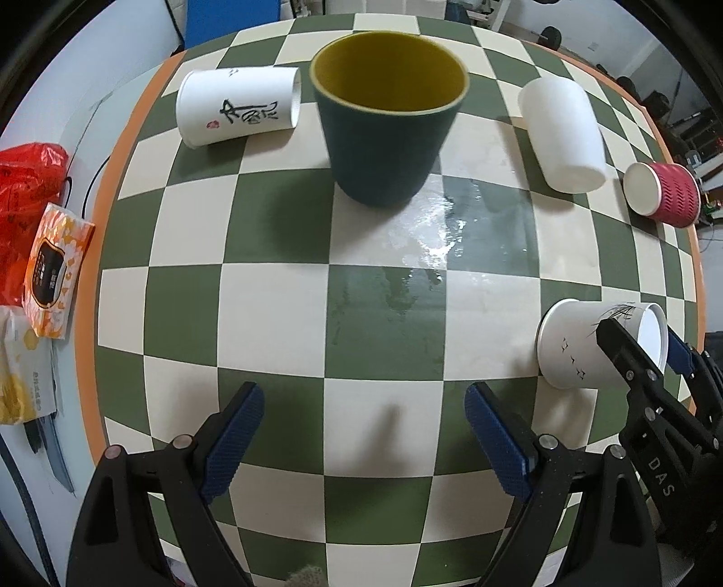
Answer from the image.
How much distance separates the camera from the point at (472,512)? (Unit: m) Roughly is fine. 0.17 meters
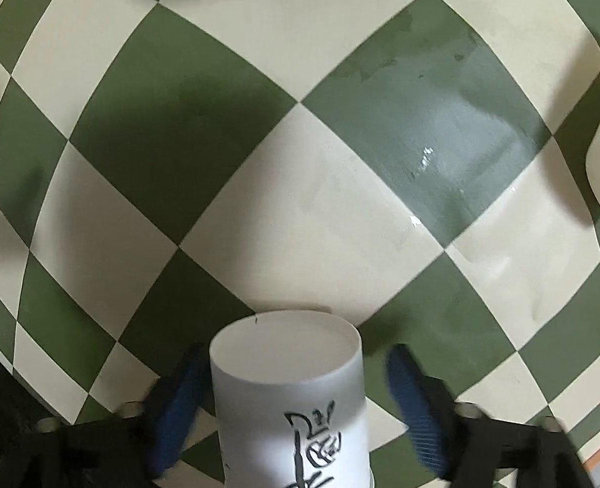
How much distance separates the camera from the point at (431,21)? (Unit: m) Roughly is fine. 0.11 meters
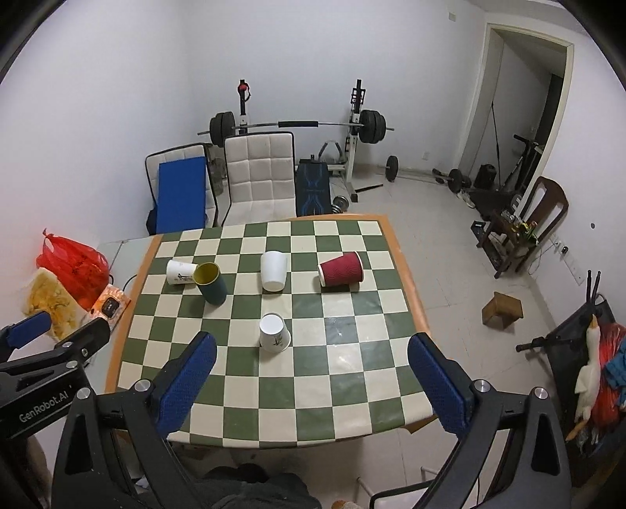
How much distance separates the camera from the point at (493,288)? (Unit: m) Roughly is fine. 1.54 meters
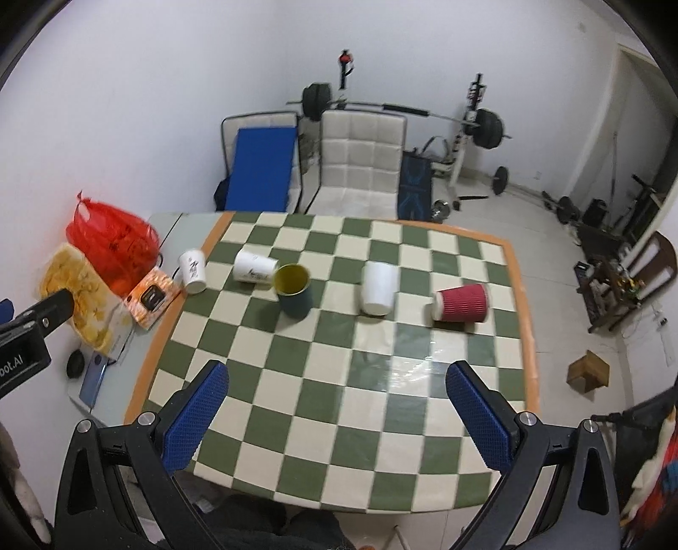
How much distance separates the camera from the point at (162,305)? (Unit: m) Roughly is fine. 0.51 meters
